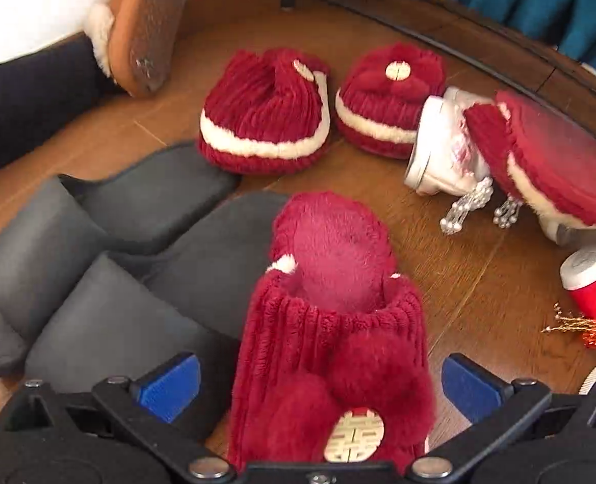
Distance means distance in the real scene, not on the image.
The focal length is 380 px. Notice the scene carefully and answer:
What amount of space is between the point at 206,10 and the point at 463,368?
2.320ft

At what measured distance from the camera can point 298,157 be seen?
367 mm

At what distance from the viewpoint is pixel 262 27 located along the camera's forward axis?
27.33 inches

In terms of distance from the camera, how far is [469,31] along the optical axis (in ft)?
2.234

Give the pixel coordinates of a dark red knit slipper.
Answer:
[335,321]

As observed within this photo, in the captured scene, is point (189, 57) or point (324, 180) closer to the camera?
point (324, 180)

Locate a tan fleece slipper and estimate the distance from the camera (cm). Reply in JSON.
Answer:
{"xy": [141, 21], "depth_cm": 42.2}

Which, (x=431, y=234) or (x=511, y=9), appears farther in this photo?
(x=511, y=9)

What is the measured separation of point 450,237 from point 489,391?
27.0 centimetres

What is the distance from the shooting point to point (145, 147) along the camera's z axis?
0.421 metres

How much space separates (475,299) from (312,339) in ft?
0.601

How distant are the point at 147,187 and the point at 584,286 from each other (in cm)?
41.7

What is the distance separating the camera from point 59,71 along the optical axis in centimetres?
38.2

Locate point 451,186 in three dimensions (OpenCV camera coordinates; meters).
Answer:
(0.122, -0.046, 0.285)

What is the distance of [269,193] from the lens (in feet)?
1.165

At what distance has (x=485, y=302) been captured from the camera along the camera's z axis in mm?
295

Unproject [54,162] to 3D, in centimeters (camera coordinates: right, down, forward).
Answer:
(-30.8, -10.5, 40.4)

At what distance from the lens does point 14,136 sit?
0.363 m

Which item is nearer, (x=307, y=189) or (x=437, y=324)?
(x=437, y=324)
